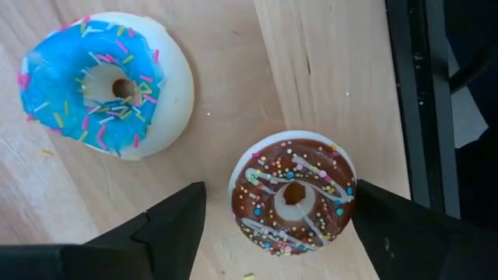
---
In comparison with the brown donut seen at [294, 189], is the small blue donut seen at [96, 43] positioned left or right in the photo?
left

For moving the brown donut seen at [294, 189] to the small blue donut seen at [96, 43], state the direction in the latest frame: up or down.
up

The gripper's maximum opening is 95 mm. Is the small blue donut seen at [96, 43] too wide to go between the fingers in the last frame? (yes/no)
no

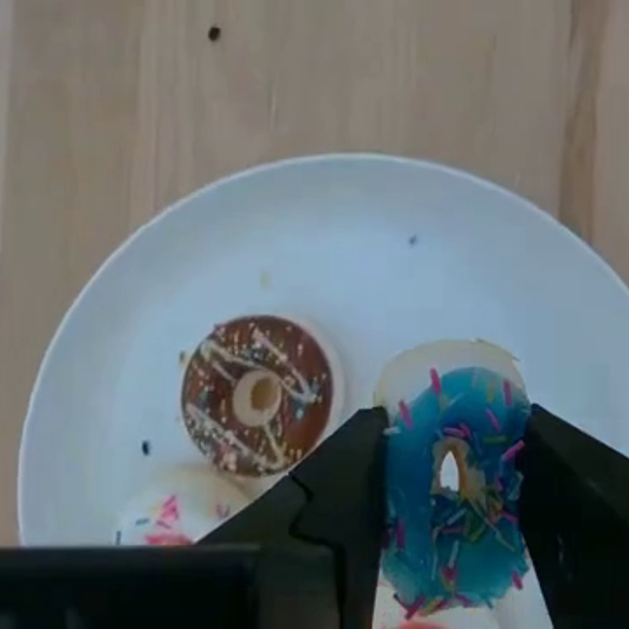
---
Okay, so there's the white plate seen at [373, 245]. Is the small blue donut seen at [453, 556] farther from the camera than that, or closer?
closer

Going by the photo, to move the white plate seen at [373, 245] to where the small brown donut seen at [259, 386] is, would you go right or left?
left

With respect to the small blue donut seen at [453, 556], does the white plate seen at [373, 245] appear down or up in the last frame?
up

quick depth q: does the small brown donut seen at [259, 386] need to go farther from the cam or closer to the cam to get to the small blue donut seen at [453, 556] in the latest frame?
closer

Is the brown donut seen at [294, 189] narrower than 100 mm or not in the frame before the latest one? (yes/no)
yes

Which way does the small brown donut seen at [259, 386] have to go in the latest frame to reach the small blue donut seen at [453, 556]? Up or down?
down

